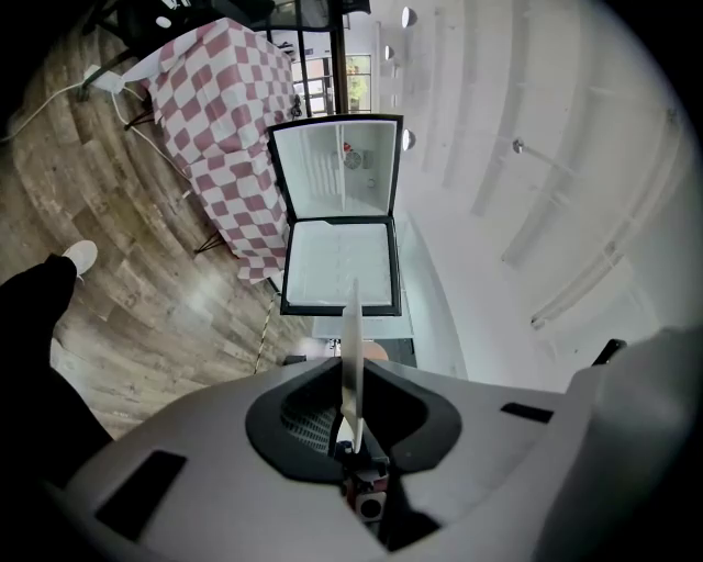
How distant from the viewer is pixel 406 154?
3.085m

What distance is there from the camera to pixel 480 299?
1995 millimetres

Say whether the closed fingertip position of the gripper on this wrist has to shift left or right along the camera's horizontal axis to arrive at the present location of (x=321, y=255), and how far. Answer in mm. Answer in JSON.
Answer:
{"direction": "left", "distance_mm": 130}

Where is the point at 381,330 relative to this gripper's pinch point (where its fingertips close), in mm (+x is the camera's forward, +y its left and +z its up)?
(3479, -670, -1110)

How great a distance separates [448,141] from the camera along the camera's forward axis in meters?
2.411

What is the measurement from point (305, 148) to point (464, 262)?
2.718 m

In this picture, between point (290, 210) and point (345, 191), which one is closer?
point (290, 210)

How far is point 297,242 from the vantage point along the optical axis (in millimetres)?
648

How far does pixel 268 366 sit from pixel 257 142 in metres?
2.152

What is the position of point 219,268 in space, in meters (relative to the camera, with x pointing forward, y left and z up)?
(1.106, 1.042, 0.085)

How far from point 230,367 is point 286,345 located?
1171mm

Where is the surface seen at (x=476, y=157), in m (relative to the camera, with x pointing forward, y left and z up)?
(2.246, -2.330, 2.279)

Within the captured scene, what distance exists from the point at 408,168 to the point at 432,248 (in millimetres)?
2110

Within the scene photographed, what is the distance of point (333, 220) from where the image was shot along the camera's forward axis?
69.0cm

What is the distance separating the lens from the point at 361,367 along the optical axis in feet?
0.303

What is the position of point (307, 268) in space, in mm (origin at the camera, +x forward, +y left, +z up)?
(646, 176, 43)

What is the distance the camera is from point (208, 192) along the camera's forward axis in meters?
0.497

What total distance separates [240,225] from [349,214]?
49.2cm

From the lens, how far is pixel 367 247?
659 mm

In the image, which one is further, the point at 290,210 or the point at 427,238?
the point at 427,238

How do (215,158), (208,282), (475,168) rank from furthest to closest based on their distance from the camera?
(475,168) > (208,282) > (215,158)

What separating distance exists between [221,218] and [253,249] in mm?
213

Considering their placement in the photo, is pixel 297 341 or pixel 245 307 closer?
pixel 245 307

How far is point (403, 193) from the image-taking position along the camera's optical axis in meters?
3.385

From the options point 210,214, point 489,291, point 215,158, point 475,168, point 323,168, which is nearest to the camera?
point 215,158

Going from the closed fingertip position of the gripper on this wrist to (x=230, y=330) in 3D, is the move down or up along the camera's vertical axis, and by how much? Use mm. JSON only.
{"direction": "down", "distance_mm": 394}

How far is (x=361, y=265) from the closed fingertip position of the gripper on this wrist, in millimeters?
543
